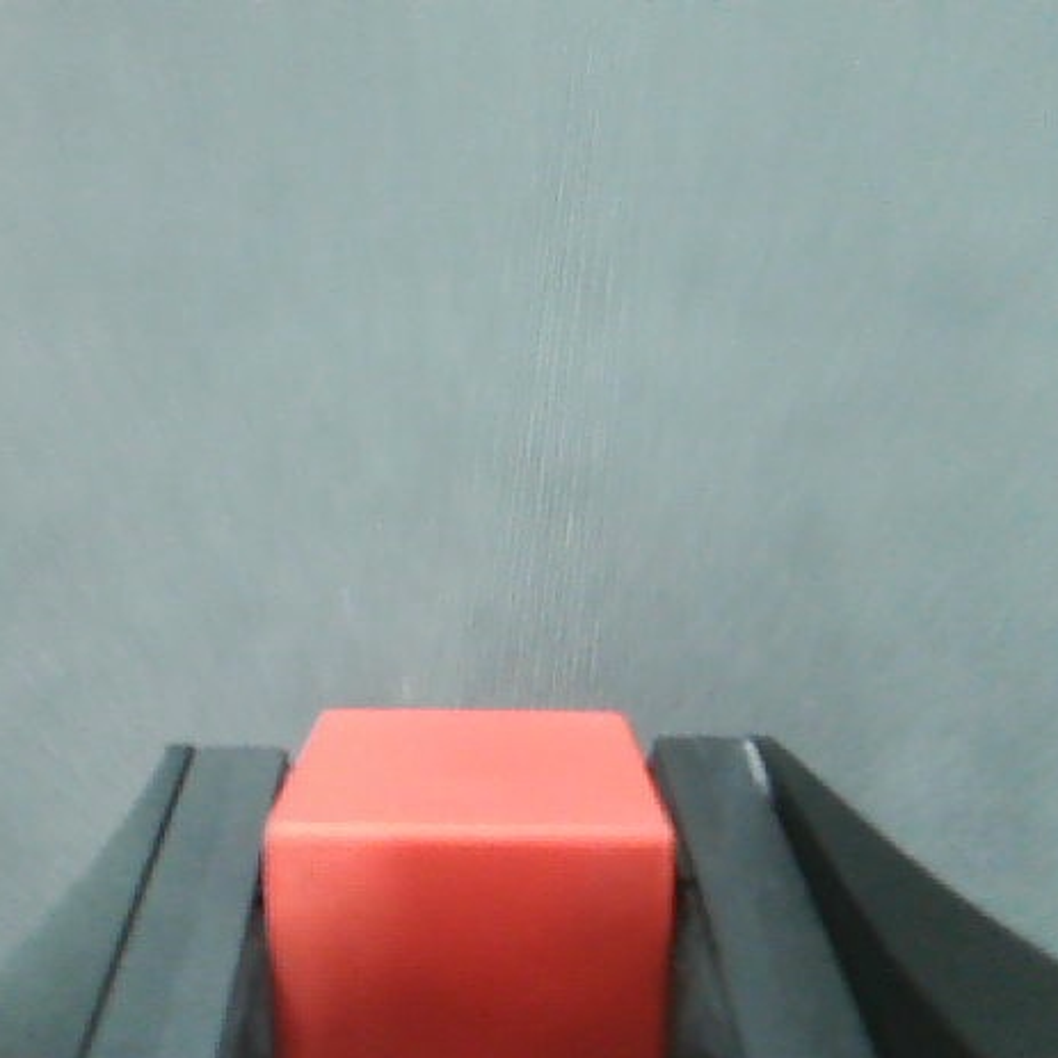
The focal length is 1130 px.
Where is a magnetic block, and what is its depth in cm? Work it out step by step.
Position in the image: (469, 867)
Opposite edges: (266, 903), (672, 903)
Size in pixels = 672 - 266 = 406 px
Physical size: about 3.3 cm
Depth = focal length * physical size / size in pixels = 1130 * 3.3 / 406 = 9.2 cm
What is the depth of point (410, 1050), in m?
0.096
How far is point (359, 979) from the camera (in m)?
0.093
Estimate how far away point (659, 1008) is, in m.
0.093
